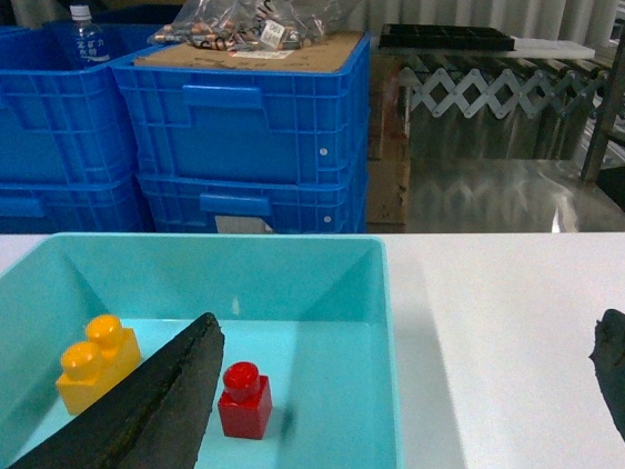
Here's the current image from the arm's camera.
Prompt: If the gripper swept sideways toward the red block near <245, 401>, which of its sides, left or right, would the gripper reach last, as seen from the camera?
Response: left

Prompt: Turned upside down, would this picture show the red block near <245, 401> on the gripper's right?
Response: yes

